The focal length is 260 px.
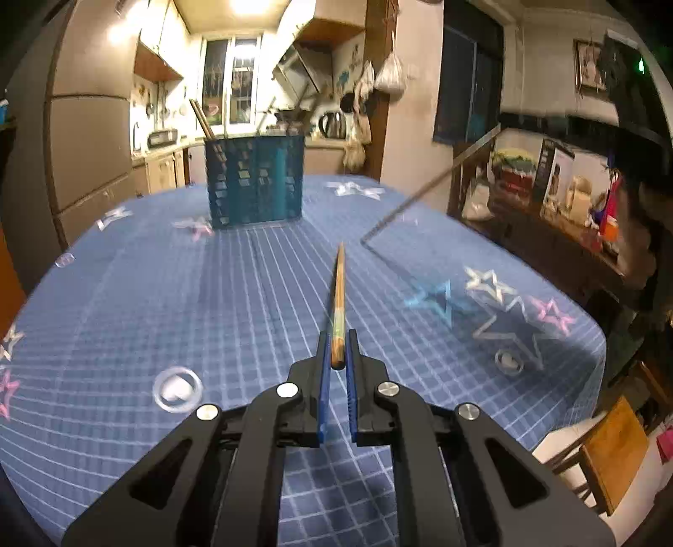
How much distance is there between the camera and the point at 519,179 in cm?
149.4

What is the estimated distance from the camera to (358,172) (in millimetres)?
1508

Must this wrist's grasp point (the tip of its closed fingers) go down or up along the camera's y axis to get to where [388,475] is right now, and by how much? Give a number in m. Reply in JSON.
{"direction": "down", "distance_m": 0.070}

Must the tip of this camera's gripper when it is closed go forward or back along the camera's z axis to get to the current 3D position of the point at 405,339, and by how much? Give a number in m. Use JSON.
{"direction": "forward", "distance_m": 0.067}

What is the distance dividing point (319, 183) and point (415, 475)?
0.663m

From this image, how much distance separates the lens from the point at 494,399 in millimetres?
145

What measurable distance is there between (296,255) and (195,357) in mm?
172

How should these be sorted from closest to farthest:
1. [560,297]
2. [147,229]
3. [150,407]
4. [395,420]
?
[395,420] → [150,407] → [560,297] → [147,229]

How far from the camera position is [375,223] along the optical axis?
0.413m

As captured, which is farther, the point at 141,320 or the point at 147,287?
the point at 147,287

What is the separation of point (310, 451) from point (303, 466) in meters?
0.010

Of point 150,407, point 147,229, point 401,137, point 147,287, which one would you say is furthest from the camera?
point 401,137

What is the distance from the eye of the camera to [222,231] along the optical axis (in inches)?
13.73

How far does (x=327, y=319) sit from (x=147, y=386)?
154mm

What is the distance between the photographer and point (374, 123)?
1.282 meters

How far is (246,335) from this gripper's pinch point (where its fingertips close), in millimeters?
91

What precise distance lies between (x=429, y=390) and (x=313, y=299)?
12.8 centimetres

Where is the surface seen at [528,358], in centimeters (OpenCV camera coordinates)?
(17.0, 7.1, 17.6)

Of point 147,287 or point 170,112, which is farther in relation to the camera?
point 170,112

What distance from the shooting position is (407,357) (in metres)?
0.181

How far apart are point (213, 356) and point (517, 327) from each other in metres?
0.277

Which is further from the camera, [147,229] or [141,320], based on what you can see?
[147,229]

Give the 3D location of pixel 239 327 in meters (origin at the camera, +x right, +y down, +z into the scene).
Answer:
(-0.079, 0.039, 0.195)

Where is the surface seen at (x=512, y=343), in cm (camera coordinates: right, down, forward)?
(16.0, 5.9, 19.3)

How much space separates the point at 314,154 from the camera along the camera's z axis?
148.5cm

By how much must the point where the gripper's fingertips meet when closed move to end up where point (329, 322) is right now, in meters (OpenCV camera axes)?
(-0.007, 0.001, 0.080)

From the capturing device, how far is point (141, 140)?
1.842 meters
